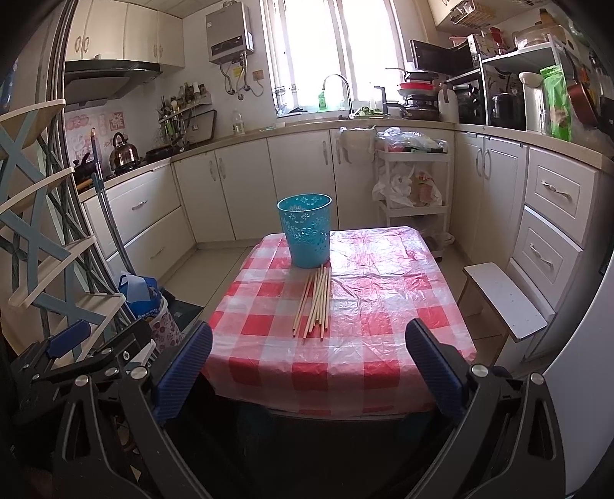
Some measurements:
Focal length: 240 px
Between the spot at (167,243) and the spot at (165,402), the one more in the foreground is the spot at (165,402).
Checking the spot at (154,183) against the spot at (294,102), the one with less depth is the spot at (154,183).
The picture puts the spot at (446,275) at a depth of 109.9 centimetres.
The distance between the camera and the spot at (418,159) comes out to 94.7 centimetres.
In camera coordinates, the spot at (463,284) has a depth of 100.9 centimetres.
